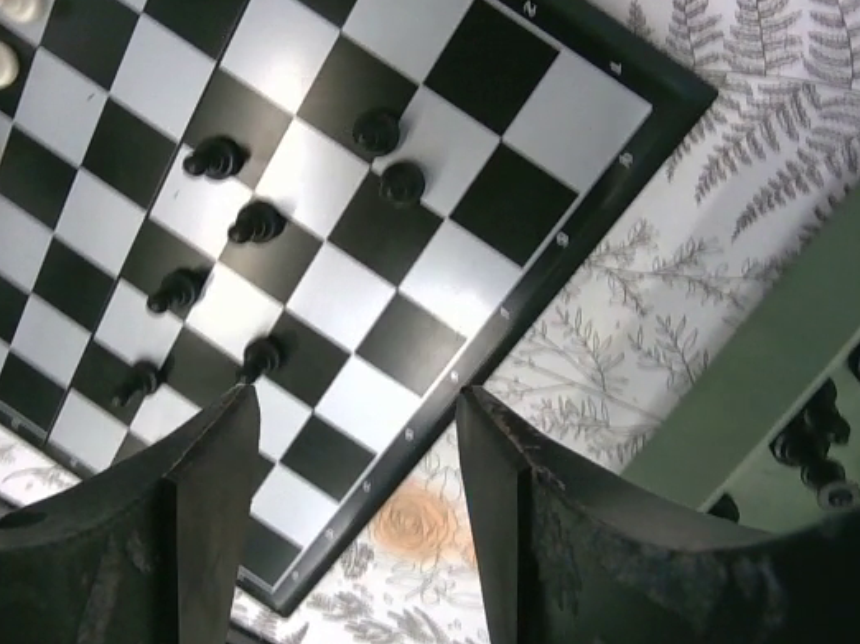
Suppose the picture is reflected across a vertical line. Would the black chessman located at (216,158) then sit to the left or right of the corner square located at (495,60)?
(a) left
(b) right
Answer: (b)
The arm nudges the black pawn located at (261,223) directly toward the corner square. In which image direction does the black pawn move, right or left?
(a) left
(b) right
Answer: (b)
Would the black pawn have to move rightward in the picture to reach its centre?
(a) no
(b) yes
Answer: (b)
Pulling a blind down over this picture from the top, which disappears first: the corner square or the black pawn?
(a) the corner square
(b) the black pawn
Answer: (a)
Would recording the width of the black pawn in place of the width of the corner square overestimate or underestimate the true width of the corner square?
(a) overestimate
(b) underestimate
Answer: (b)
